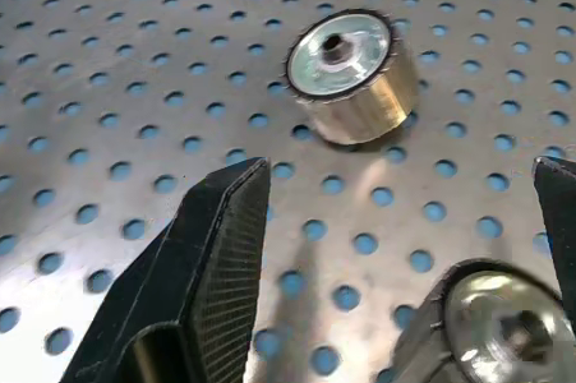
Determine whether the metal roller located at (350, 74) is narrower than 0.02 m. no
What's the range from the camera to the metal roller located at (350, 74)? 0.142 m
